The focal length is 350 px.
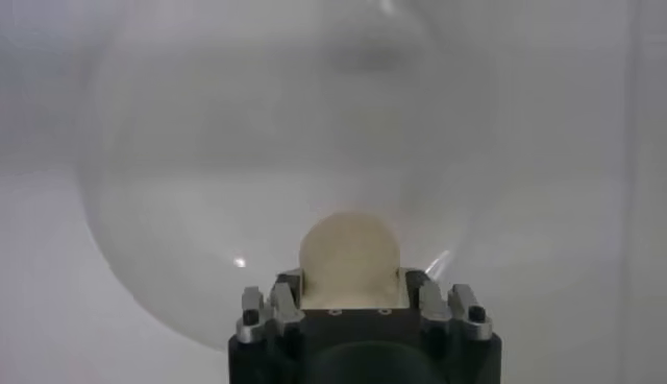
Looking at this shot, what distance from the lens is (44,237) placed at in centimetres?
27.1

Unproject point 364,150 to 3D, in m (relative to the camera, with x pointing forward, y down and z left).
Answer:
(0.297, -0.039, -0.023)

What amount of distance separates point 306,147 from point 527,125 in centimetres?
20.4

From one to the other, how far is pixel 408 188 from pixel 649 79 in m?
0.24

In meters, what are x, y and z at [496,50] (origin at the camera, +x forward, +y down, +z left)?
(0.306, -0.129, -0.142)

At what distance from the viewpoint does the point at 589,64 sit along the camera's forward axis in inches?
12.55

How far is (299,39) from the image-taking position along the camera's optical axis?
0.913 ft

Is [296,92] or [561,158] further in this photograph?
[561,158]

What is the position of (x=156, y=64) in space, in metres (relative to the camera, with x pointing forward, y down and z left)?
(0.263, -0.101, 0.139)

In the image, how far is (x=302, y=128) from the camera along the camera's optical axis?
288 millimetres

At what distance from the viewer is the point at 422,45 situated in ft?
0.96

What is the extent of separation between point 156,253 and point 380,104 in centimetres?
22.3

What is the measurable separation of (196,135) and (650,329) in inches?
18.29

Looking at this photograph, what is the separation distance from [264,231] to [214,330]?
0.09m

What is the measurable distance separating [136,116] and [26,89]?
0.272 feet

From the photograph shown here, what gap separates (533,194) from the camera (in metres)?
0.33

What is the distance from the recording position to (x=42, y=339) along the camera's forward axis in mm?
277

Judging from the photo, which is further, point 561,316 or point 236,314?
point 561,316

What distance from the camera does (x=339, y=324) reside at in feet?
0.51

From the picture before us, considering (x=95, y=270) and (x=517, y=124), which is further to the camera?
(x=517, y=124)

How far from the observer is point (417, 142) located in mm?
301
